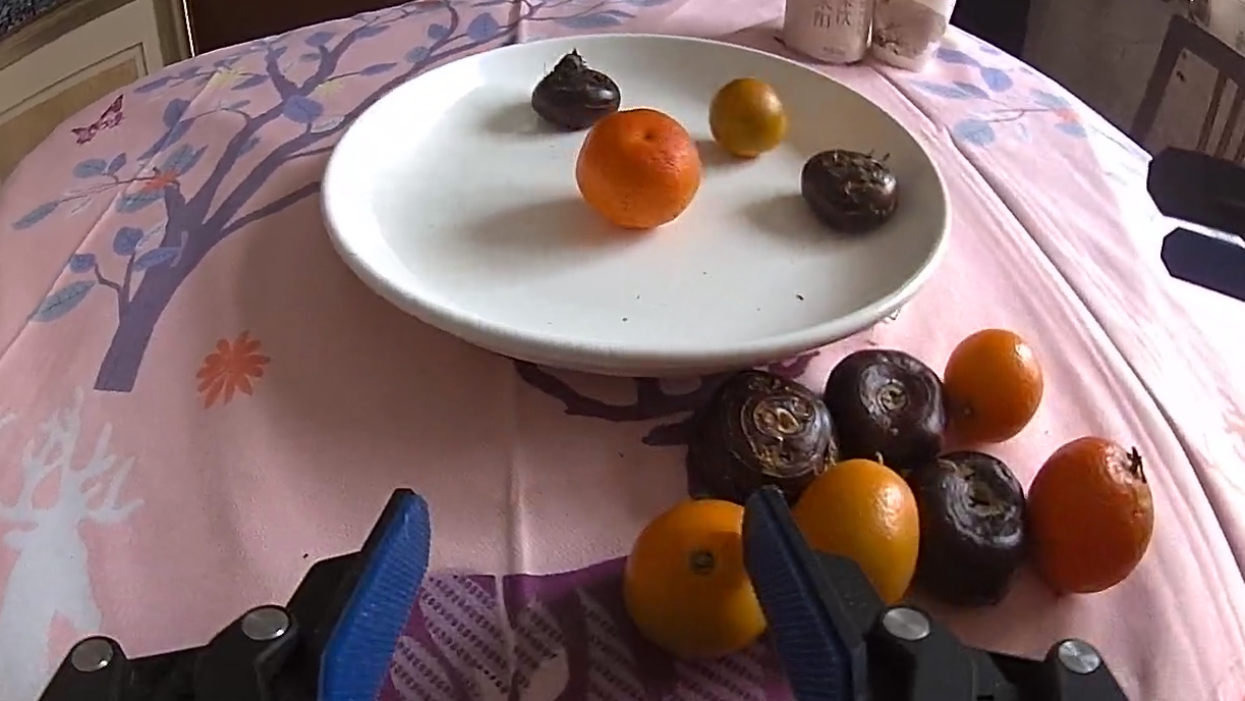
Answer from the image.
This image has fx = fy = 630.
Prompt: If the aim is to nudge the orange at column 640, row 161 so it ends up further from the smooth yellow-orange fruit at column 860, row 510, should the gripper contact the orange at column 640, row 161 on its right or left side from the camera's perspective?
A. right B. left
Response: A. right

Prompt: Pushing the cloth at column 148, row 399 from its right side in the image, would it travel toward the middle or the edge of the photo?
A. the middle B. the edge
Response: B. the edge

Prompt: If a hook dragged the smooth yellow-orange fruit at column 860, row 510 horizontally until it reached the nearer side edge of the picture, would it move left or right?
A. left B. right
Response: B. right

